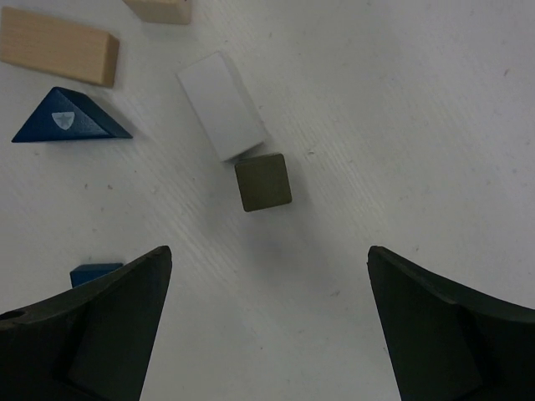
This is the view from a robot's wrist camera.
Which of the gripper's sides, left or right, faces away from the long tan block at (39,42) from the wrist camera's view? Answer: right
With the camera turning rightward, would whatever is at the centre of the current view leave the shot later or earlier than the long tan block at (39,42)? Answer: later
